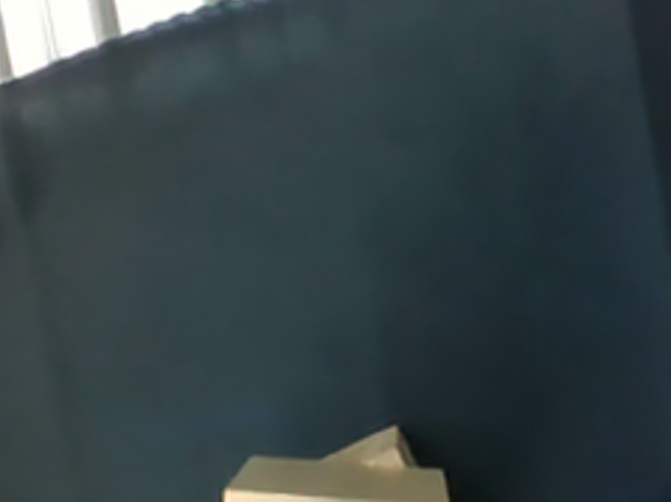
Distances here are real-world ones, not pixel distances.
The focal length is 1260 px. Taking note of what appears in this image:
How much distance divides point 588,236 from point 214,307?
13.2 cm

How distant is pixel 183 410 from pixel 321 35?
0.139 metres

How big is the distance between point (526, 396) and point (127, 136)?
0.165 metres

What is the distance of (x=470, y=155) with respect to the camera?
437 mm

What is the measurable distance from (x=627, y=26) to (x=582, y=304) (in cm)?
9.6

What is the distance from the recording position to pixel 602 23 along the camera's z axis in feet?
1.429

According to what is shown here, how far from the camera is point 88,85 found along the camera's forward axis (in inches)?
17.50

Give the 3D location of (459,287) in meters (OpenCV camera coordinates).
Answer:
(0.043, 0.013, 0.437)

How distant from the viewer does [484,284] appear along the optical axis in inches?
17.19

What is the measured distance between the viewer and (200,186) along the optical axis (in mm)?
442

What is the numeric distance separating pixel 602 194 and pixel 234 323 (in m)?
0.135

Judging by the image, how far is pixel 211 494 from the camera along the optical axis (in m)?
0.441

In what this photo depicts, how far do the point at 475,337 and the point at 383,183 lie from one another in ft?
0.205

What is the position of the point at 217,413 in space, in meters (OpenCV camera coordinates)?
(-0.041, 0.057, 0.441)

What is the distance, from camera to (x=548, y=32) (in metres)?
0.436

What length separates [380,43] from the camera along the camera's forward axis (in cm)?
44.0

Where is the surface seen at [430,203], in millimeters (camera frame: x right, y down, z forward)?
(33, -16, 438)

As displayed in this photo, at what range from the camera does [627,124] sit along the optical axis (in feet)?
1.426
